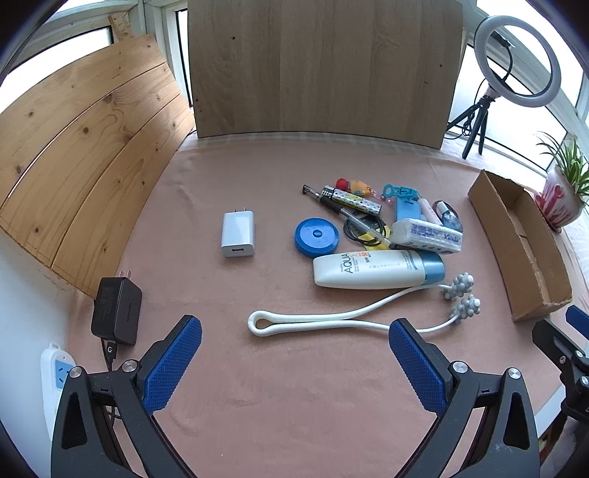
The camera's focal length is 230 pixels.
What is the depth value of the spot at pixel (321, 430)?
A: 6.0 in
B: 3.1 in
A
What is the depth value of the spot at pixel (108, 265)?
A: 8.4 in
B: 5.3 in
A
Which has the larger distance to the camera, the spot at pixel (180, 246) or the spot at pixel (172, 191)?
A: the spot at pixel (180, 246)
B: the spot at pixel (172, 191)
B
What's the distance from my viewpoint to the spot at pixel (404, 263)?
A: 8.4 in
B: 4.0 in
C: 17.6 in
A
